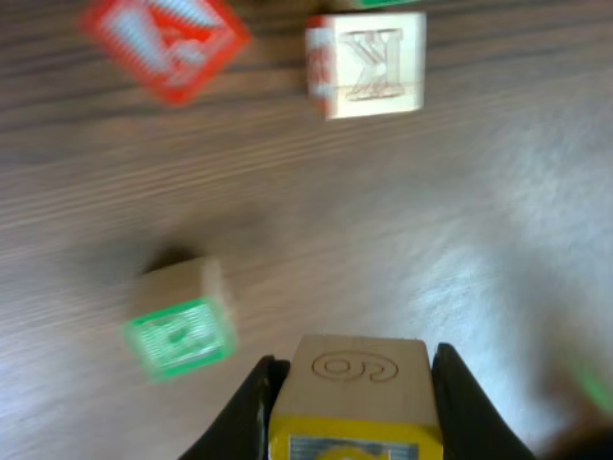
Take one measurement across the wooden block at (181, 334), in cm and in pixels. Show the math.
True size ~ 4.1 cm
Edge pixels: (163, 269), (192, 370)
Apparent size = sqrt((192 - 163)**2 + (370 - 269)**2) = 105 px
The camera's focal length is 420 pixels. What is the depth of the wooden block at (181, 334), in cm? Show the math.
Depth = focal length * true size / apparent size = 420 * 4.1 / 105 = 16.4 cm
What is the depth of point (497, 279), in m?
0.225
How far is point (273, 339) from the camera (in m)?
0.202
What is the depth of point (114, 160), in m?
0.149
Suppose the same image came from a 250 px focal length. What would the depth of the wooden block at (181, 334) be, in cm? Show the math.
Depth = focal length * true size / apparent size = 250 * 4.1 / 105 = 9.8 cm
